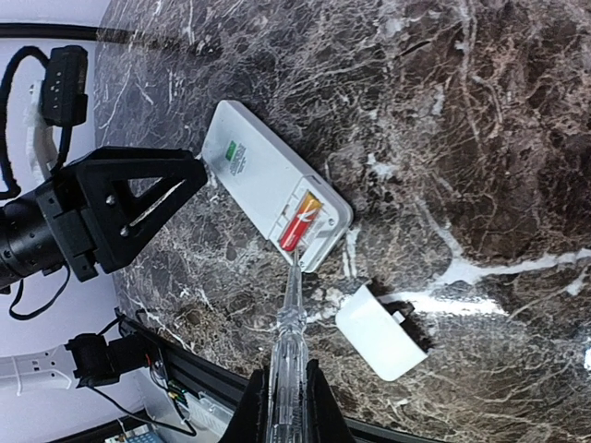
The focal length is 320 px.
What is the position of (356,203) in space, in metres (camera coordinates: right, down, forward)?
(0.040, -0.010, 0.176)

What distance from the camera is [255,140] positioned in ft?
0.665

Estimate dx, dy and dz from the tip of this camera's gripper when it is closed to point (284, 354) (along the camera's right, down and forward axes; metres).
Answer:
(-0.001, -0.009, 0.004)

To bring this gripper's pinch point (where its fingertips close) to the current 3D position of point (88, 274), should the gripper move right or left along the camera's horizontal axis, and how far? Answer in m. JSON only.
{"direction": "left", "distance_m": 0.120}

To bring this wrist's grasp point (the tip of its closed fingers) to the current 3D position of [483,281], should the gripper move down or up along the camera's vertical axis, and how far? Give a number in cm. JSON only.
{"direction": "up", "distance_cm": 2.3}

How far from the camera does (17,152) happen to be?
520mm

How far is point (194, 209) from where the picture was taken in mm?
306

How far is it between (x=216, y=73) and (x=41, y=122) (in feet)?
0.512

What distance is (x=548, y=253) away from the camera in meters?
0.106

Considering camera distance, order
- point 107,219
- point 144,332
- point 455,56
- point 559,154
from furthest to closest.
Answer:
point 144,332, point 107,219, point 455,56, point 559,154

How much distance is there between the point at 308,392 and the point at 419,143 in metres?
0.124

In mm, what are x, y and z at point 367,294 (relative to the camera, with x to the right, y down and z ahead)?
(44, 40, 167)

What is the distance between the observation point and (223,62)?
0.247 m

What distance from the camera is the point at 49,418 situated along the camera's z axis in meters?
0.484

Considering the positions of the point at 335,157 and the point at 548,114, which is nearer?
the point at 548,114

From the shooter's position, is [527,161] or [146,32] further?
[146,32]

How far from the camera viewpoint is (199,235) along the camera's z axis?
305 mm

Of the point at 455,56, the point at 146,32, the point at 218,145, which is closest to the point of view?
the point at 455,56

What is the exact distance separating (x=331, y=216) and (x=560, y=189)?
0.119m

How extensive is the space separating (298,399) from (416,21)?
0.175m

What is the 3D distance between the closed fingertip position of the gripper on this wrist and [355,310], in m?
0.089

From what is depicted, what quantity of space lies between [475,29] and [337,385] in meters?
0.233

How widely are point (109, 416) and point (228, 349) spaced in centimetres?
58.6

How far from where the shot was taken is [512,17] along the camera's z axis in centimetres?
9.8

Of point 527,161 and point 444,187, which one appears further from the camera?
point 444,187

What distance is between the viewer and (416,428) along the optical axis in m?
0.160

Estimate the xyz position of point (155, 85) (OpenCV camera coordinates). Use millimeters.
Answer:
(-164, -171, 348)
